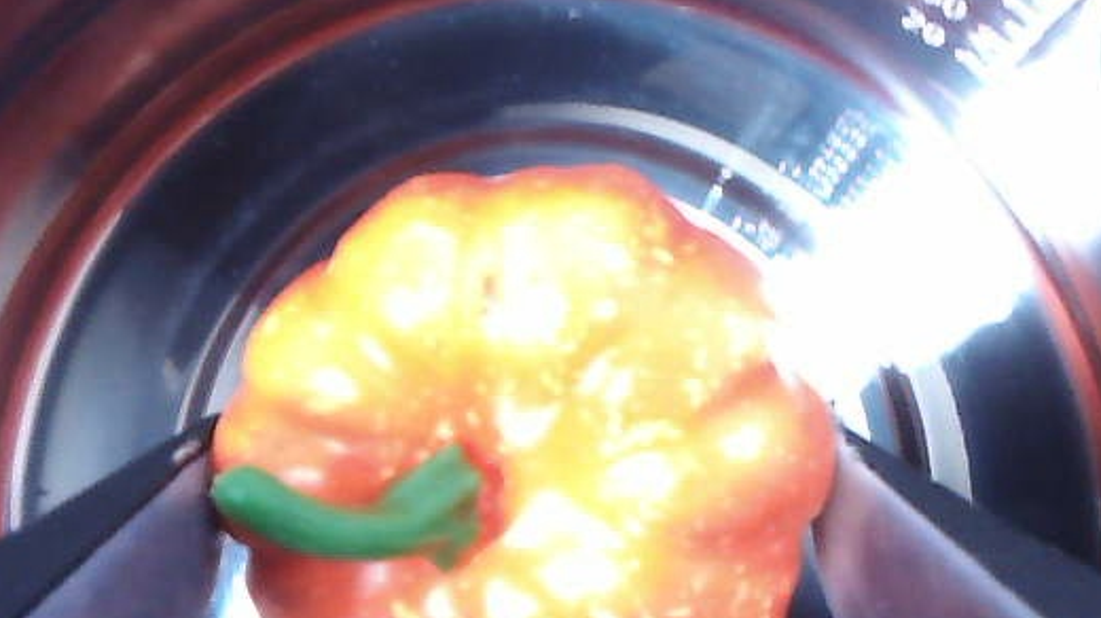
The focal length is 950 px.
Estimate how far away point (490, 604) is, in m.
0.109
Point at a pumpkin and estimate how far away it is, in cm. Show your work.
Pixel: (526, 462)
Opposite edges: (217, 467), (831, 467)
Size in pixels = 831 - 217 = 614 px
Actual size ~ 7.2 cm
Depth = focal length * actual size / size in pixels = 950 * 7.2 / 614 = 11.1 cm
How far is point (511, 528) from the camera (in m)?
0.112
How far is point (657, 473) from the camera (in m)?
0.109
